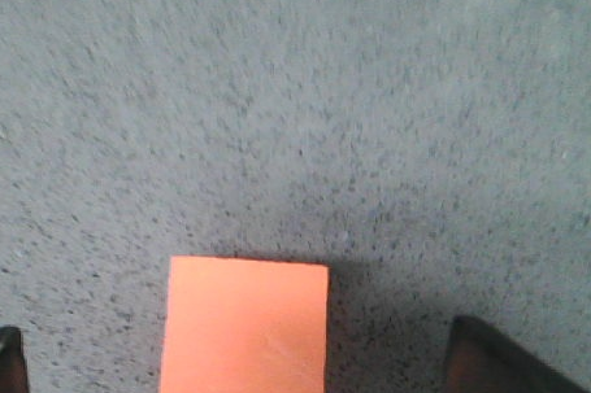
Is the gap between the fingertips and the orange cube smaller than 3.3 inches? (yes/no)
No
